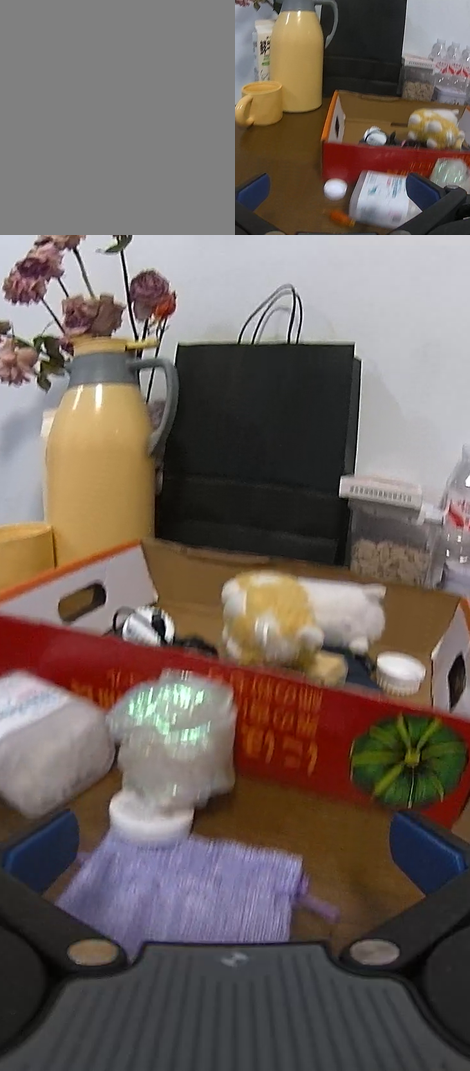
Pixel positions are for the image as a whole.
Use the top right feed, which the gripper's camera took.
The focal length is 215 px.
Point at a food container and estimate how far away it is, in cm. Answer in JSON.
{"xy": [418, 79], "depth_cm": 61.6}
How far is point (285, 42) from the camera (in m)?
0.462
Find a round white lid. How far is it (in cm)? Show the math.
Pixel: (335, 188)
Endpoints: (323, 186), (345, 192)
Span in pixels = √((345 − 323)² + (192 − 186)²) = 23 px
Physical span ≈ 3.0 cm
Distance = focal length × physical span / span in pixels = 215 × 3.0 / 23 = 28.0 cm
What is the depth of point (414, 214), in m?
0.206
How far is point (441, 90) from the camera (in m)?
0.626
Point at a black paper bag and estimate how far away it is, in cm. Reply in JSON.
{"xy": [365, 42], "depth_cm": 59.8}
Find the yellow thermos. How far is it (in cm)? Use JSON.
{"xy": [297, 53], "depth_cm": 47.5}
